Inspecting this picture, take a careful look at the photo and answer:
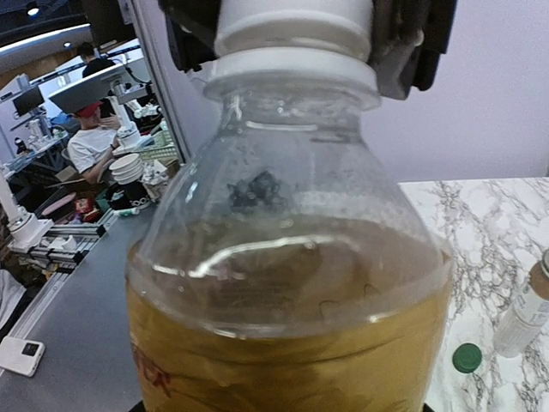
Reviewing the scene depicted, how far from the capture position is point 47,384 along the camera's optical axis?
0.352 m

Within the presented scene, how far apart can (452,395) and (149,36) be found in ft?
2.916

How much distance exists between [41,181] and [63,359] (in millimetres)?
3211

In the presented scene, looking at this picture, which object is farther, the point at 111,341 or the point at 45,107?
the point at 45,107

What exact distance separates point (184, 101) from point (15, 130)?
3110mm

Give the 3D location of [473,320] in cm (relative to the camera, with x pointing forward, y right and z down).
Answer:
(32.3, 29.0, 16.4)

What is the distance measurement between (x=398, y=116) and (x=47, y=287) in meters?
0.935

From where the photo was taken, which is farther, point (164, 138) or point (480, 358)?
point (164, 138)

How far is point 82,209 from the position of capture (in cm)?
219.9

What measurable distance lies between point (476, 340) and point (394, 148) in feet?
1.524

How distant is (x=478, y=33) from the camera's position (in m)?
0.442

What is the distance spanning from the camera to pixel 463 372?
26.9cm

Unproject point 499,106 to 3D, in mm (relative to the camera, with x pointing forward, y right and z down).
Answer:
(511, 538, -225)

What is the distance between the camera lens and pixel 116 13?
669mm

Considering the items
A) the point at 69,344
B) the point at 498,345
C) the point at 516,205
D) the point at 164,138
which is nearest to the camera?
the point at 498,345

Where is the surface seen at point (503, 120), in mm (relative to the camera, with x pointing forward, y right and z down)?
(525, 561, -196)

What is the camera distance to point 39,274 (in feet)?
6.119

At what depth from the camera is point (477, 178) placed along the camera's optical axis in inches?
24.43

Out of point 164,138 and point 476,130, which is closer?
point 476,130

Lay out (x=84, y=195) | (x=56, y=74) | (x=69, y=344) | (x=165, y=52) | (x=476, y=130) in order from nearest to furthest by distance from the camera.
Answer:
1. (x=69, y=344)
2. (x=476, y=130)
3. (x=165, y=52)
4. (x=84, y=195)
5. (x=56, y=74)

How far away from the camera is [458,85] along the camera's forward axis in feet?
1.706

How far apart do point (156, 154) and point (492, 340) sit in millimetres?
1045

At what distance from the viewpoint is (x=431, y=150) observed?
24.37 inches
